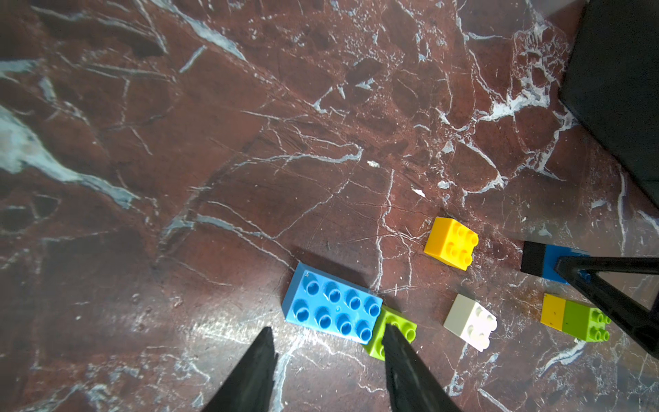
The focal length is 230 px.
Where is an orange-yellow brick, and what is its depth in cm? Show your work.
Location: (451, 243)
Endpoints: (430, 234), (472, 249)
Size in pixels = √((472 - 430)² + (249 - 234)²) = 45 px
Physical size ≈ 3.6 cm
Distance = focal length · physical size / size in pixels = 230 · 3.6 / 45 = 18.4 cm
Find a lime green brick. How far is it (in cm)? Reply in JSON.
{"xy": [390, 316], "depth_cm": 16.9}
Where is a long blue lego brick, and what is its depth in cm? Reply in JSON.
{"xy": [328, 305], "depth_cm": 15.1}
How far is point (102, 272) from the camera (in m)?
0.13
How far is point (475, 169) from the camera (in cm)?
22.1
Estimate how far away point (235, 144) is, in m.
0.15
